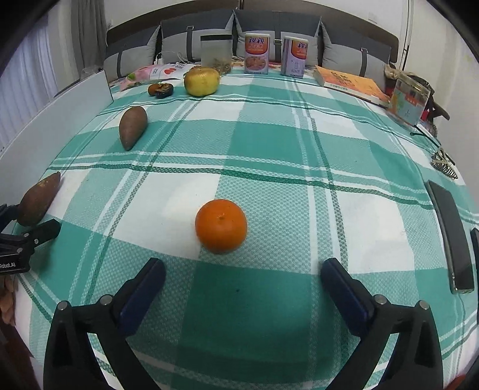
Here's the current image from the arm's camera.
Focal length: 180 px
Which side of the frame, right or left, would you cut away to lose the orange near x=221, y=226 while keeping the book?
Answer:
left
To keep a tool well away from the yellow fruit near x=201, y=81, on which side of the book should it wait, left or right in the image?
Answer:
right
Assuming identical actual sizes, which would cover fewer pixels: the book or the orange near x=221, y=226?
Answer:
the book
